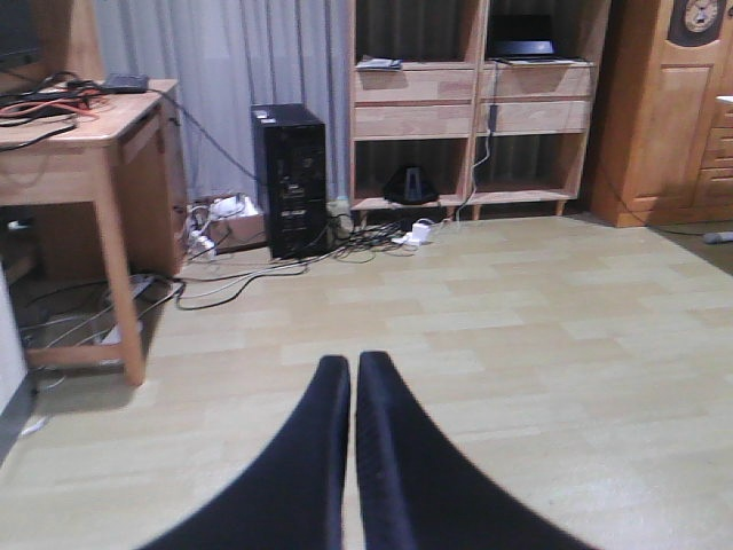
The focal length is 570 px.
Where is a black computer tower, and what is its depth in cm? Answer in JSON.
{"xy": [292, 177], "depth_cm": 231.4}
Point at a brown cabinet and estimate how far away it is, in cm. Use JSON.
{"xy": [664, 109], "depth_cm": 259.1}
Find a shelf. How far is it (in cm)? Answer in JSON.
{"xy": [475, 109], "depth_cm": 262.0}
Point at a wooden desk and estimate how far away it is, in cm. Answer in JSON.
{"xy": [97, 142], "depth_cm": 137.4}
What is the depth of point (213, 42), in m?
2.729
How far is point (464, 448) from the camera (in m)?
1.398
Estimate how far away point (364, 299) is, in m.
2.113
